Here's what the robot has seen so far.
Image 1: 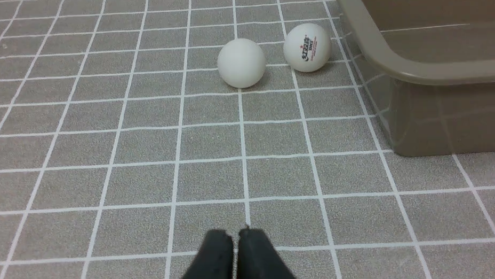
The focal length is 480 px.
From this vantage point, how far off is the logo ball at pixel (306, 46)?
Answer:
0.391 m
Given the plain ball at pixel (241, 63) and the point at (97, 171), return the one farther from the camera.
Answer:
The plain ball at pixel (241, 63)
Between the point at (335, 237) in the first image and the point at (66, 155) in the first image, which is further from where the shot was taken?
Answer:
The point at (66, 155) in the first image
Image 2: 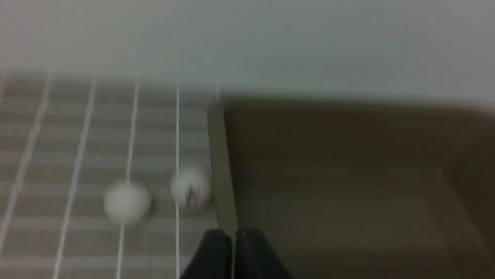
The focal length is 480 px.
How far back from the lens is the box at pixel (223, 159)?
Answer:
0.372 m
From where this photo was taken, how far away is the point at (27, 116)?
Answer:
0.478 m
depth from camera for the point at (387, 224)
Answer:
0.463 m
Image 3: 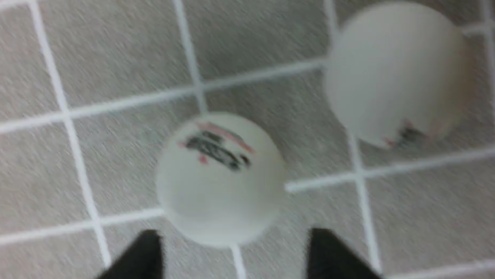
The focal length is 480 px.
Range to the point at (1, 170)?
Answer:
0.171 m
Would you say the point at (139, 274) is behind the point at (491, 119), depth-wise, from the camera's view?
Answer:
Nope
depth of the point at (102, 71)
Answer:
0.164 m
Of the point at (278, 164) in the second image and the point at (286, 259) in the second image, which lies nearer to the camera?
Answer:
The point at (286, 259) in the second image
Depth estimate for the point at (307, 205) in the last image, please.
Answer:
0.170 m
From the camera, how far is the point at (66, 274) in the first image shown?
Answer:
0.264 m
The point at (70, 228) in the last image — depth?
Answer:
0.174 m
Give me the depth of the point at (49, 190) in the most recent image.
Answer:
0.171 m
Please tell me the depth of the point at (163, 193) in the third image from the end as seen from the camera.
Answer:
0.311 m
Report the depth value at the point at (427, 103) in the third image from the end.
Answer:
0.304 m
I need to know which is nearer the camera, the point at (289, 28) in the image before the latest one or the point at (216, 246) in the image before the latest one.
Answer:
The point at (216, 246) in the image before the latest one
